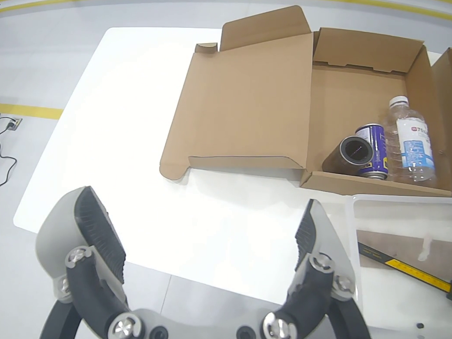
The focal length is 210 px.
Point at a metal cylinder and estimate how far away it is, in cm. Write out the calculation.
Position in the image: (352, 153)
Edges: (336, 147), (359, 169)
Size in pixels = sqrt((359 - 336)^2 + (169 - 147)^2) = 32 px
True size ≈ 4.7 cm
Distance = focal length * true size / size in pixels = 210 * 4.7 / 32 = 30.8 cm
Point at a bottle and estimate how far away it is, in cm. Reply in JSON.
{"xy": [408, 146], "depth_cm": 30.8}
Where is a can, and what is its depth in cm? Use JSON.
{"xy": [373, 132], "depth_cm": 34.1}
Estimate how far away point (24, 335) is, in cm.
110.0
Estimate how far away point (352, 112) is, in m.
0.404
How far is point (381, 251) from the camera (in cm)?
32.3
